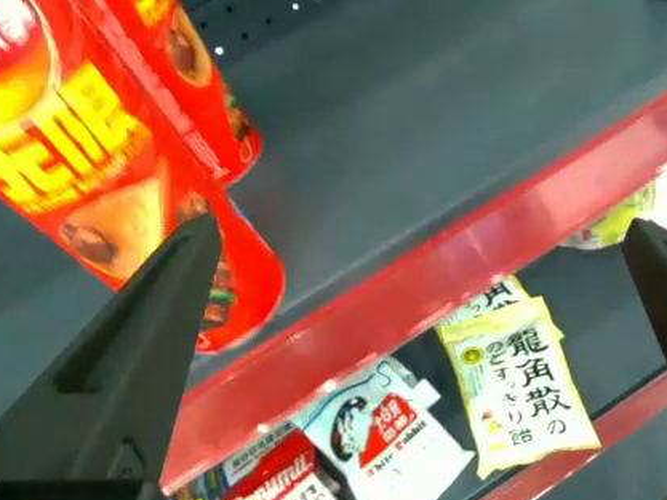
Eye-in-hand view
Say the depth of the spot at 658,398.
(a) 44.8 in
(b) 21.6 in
(b)

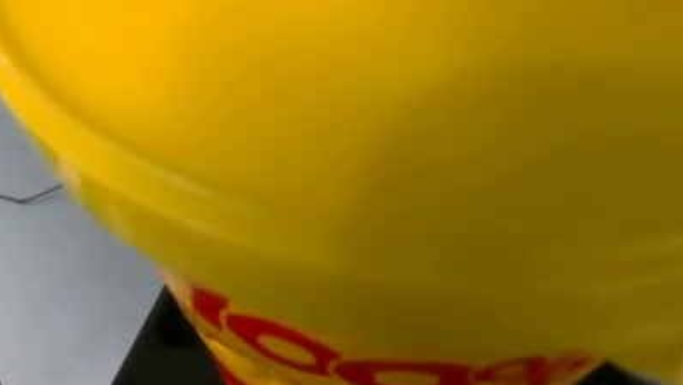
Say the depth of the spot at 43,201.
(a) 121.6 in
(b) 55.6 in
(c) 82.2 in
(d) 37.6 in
(b)

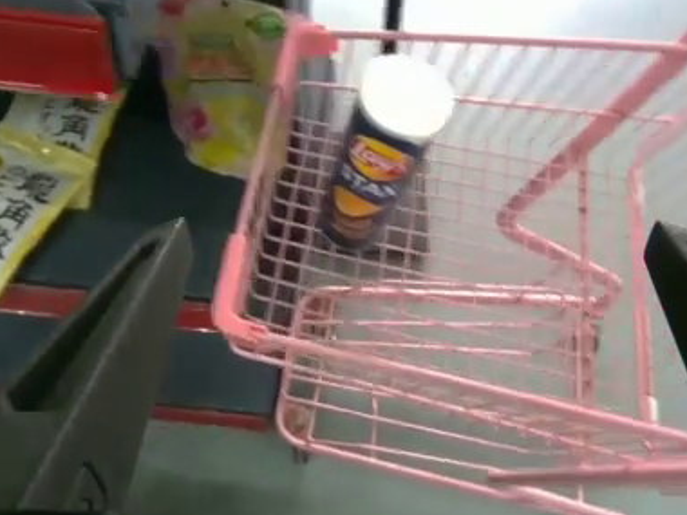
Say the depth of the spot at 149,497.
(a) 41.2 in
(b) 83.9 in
(a)

